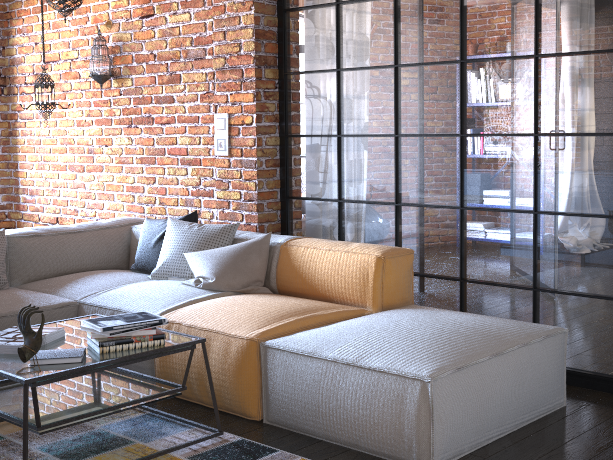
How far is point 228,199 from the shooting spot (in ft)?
18.0

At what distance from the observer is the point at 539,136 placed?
4182mm

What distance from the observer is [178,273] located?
488 cm

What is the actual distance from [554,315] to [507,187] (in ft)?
2.17

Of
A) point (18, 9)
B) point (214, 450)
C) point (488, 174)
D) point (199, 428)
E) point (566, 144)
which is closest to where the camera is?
point (214, 450)

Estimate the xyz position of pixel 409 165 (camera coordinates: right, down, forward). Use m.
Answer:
(0.56, -0.35, 4.74)

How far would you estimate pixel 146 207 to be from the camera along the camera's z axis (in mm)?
6098

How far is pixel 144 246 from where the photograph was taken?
207 inches

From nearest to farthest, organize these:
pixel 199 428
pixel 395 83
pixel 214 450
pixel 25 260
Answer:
1. pixel 214 450
2. pixel 199 428
3. pixel 395 83
4. pixel 25 260

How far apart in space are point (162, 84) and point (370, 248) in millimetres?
2205

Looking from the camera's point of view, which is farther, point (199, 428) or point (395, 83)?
point (395, 83)

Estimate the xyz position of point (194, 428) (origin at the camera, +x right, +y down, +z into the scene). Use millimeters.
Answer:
(-455, 809, 3686)

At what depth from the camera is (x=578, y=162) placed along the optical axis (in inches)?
159

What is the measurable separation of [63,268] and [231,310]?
162cm

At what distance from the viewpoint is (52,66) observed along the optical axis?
22.2 ft

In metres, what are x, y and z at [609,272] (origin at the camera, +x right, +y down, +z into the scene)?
(1.39, 0.20, 4.00)

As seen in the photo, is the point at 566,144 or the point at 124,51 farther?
the point at 124,51

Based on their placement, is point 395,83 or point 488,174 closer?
point 488,174

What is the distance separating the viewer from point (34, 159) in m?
7.06

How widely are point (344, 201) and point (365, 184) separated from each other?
0.18 meters

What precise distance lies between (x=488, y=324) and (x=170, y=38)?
3.08 m

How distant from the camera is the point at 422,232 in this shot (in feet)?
15.5

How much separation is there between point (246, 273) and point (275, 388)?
3.44 feet
